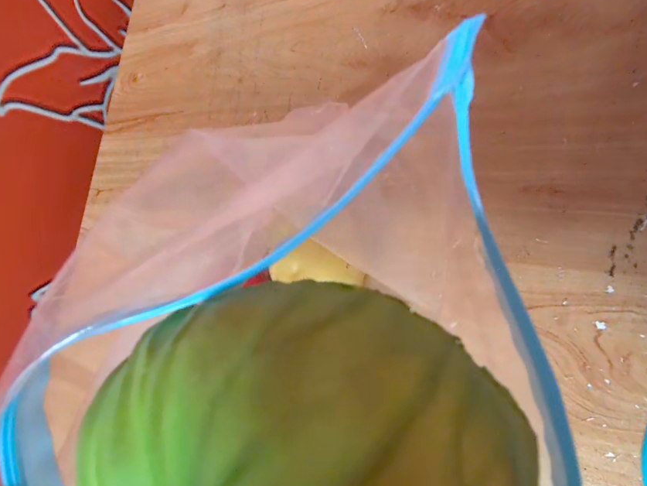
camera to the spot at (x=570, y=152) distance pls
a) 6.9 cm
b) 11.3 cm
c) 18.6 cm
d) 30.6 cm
d)
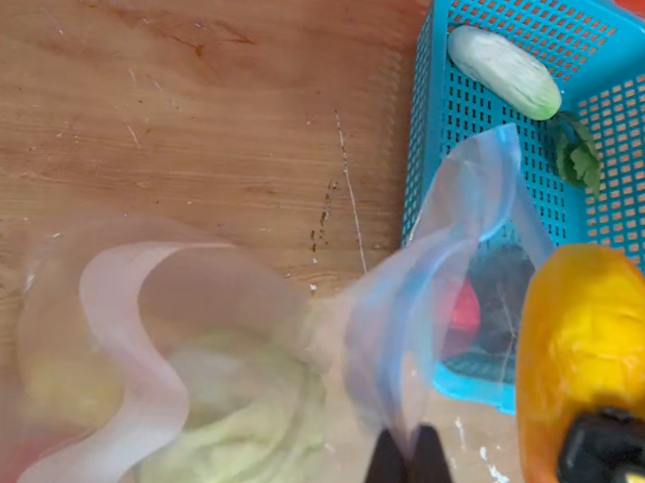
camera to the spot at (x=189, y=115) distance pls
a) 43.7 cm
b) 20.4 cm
a)
